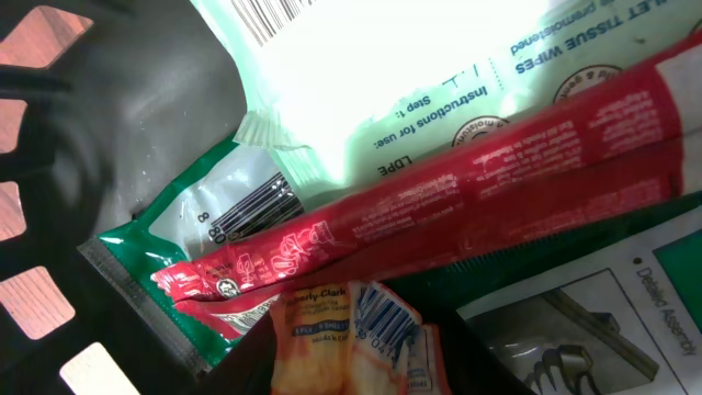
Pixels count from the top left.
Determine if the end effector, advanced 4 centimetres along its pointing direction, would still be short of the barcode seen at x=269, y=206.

nope

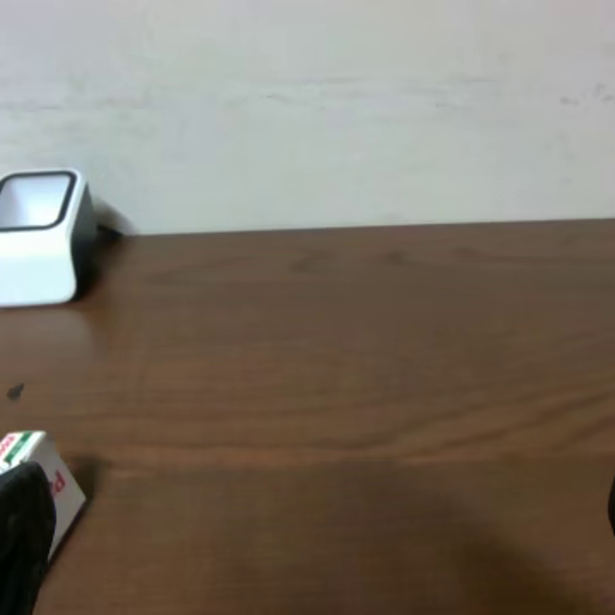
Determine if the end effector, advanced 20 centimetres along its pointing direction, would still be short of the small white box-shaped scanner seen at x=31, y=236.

yep

